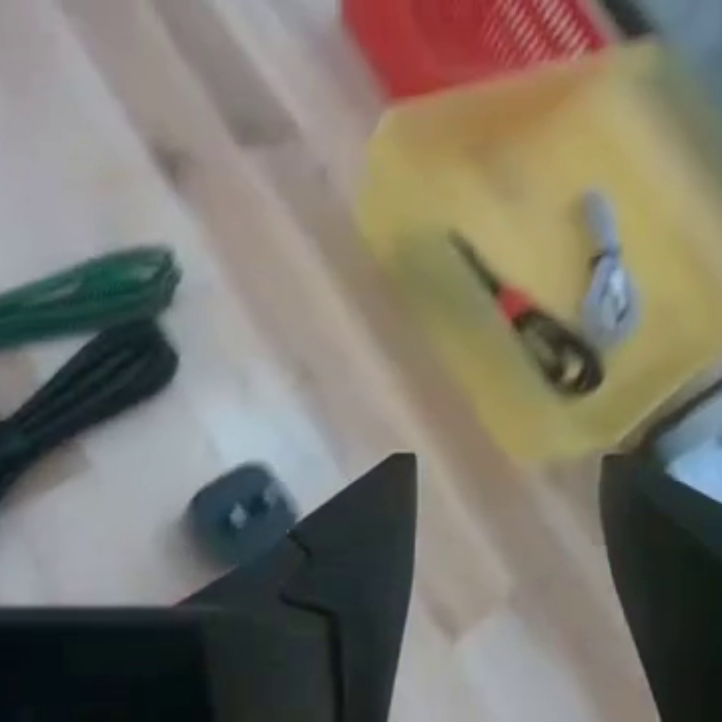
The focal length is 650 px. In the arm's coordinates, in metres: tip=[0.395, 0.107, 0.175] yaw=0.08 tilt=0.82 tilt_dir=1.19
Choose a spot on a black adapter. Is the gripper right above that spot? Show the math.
Black adapter: at (237, 504)
Spot straight below the gripper: (276, 553)
Error right in the picture ≈ -0.023 m
Error up in the picture ≈ 0.014 m
Picture right, in the arm's axes = (cos(yaw), sin(yaw)) = (cos(0.08), sin(0.08)) = (0.997, 0.080)
Picture up, in the arm's axes = (-sin(yaw), cos(yaw)) = (-0.080, 0.997)
Move = error right × picture right + error up × picture up = -0.023 × (0.997, 0.080) + 0.014 × (-0.080, 0.997) = (-0.024, 0.012) m
Goal = tip + move = (0.395, 0.107) + (-0.024, 0.012) = (0.371, 0.119) m
Distance to move = √((-0.024)² + 0.012²) = 0.027 m
Lined up (within 0.02 m)? 0.027 ≥ 0.02, so no
